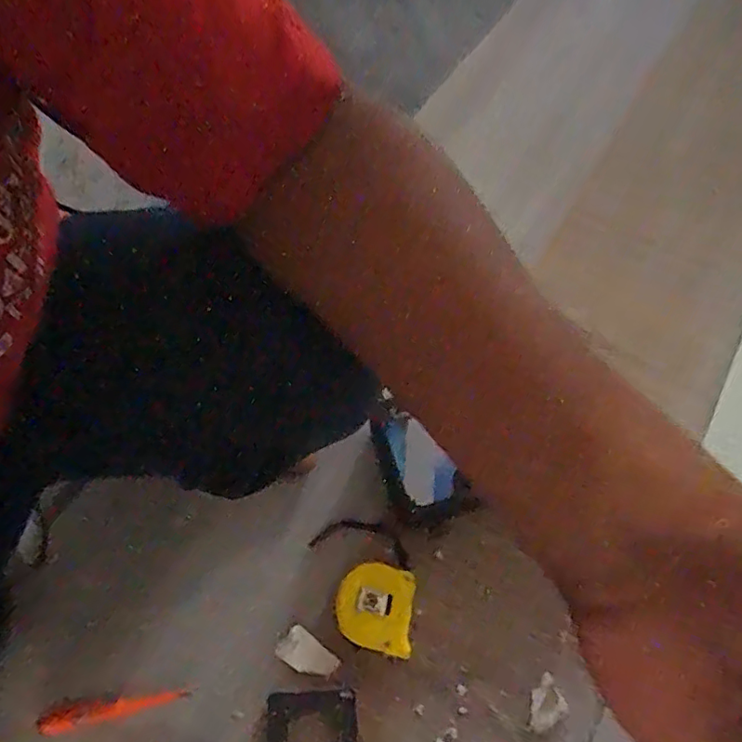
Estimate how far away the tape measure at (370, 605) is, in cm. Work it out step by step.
Opposite edges: (376, 562), (376, 652)
True span across the view ~ 9.0 cm
Span in the image = 652 - 562 = 90 px
Focal length ~ 550 px
Distance = focal length * true span / span in the image = 550 * 9.0 / 90 = 55.0 cm
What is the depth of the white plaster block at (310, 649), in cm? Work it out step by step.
Opposite edges: (283, 636), (329, 677)
True span across the view ~ 6.1 cm
Span in the image = sqrt((329 - 283)**2 + (677 - 636)**2) = 62 px
Distance = focal length * true span / span in the image = 550 * 6.1 / 62 = 54.1 cm
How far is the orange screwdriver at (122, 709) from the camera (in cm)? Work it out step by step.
Opposite edges: (36, 727), (186, 690)
True span across the view ~ 14.5 cm
Span in the image = sqrt((186 - 36)**2 + (727 - 690)**2) = 154 px
Distance = focal length * true span / span in the image = 550 * 14.5 / 154 = 51.8 cm
